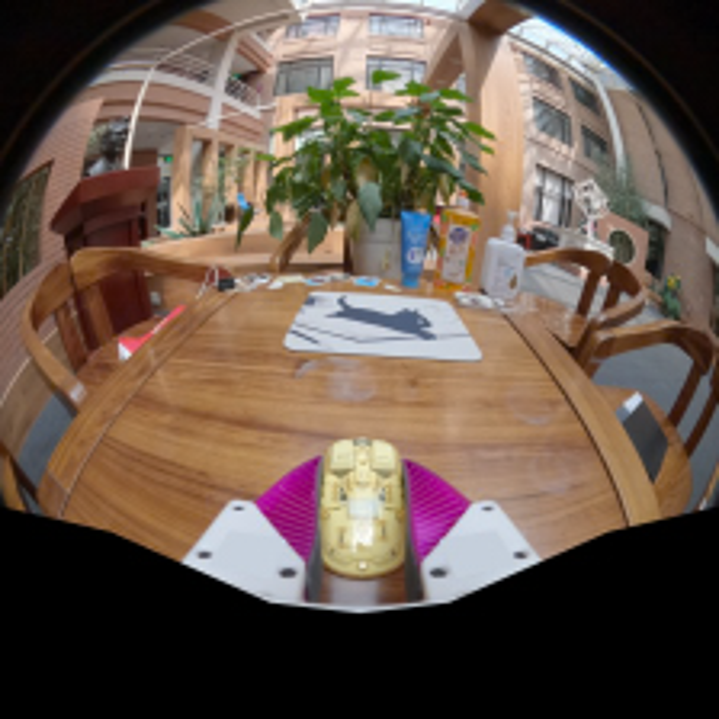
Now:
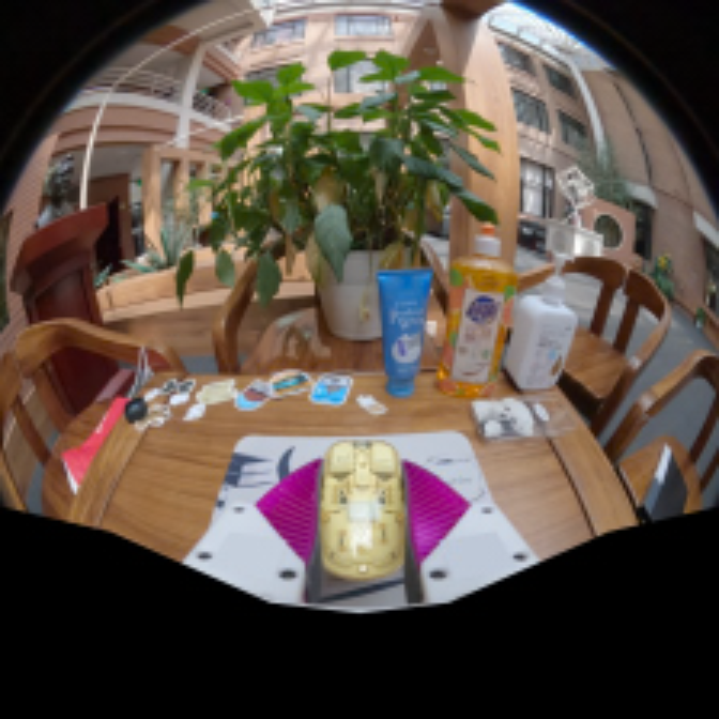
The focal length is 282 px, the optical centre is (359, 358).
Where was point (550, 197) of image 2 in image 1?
[568, 208]
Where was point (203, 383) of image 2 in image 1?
[277, 276]
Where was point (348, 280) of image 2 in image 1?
[376, 239]
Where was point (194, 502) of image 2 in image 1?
[281, 313]
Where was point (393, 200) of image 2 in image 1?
[413, 184]
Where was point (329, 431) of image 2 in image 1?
[366, 293]
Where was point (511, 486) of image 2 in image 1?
[475, 323]
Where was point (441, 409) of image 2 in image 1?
[434, 294]
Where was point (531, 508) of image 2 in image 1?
[488, 333]
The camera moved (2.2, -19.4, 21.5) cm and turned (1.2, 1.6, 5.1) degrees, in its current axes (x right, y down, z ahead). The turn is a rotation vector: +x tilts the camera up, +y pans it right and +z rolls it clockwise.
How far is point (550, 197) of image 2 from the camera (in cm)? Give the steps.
Match in image 1: (568, 208)
Lens distortion: too large to triangulate
Estimated depth ≈ 515.2 cm
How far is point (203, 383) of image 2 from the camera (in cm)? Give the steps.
Match in image 1: (277, 276)
Lens distortion: too large to triangulate
Estimated depth ≈ 38.7 cm
